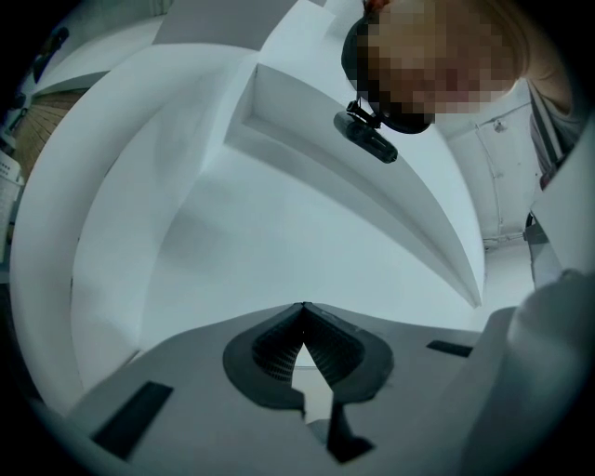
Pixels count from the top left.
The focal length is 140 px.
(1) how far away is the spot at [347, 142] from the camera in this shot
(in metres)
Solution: Roughly 0.339 m
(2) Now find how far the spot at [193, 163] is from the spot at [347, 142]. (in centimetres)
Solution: Roughly 38.1 cm
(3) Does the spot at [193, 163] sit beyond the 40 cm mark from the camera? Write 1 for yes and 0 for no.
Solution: 0
